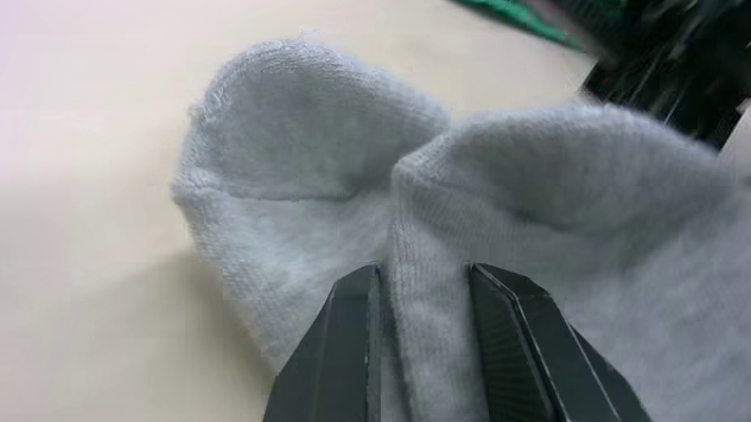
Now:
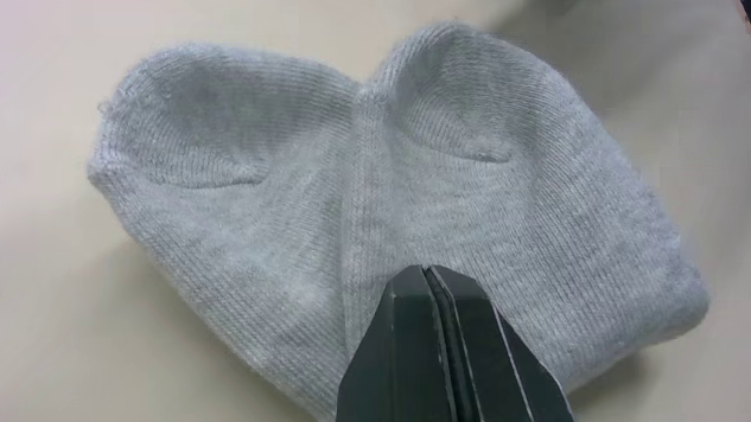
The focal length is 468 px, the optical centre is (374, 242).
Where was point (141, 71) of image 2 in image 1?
moved
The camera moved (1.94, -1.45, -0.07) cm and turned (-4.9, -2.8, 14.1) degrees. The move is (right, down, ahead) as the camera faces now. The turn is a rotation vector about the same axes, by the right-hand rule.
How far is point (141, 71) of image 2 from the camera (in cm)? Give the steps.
In image 1: it moved, so can't triangulate
Depth ~ 10.7 cm
